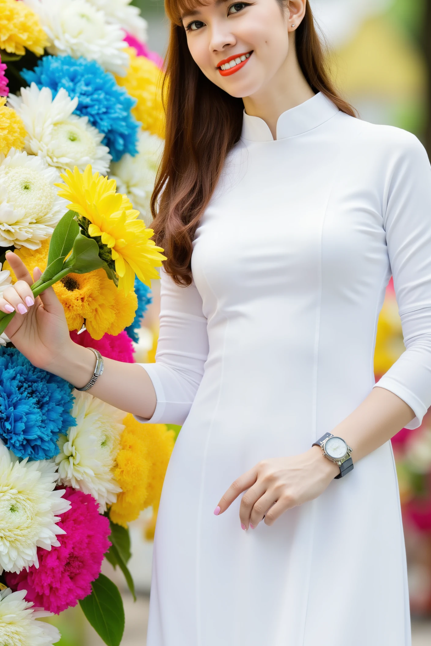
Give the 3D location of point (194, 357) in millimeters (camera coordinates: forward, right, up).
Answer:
(4817, -45, -73)

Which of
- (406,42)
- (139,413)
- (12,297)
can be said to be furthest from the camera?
(406,42)

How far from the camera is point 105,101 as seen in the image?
472 centimetres

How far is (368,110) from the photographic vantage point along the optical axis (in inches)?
2773

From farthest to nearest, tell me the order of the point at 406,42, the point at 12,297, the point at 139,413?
the point at 406,42 → the point at 139,413 → the point at 12,297

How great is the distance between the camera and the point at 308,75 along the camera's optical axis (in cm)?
478

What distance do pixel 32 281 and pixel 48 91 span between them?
645mm

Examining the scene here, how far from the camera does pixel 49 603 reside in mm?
4346

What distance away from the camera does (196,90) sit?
4.92 meters

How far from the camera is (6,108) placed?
439cm

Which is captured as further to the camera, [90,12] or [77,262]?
[90,12]

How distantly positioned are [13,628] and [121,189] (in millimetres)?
1153

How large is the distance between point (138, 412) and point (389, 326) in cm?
545

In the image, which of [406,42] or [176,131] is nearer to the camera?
[176,131]

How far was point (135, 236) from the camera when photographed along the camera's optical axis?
13.0ft

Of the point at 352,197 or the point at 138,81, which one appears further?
the point at 138,81

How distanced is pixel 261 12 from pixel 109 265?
70cm

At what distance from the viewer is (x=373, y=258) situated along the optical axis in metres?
4.30

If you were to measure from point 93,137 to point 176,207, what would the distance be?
0.74 feet

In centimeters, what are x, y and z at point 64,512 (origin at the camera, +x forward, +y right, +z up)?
(437, -29, -36)

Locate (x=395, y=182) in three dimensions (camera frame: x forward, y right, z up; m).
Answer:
(4.28, 0.33, 0.26)

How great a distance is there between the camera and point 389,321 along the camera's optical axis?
36.3 feet

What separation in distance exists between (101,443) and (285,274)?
0.54m
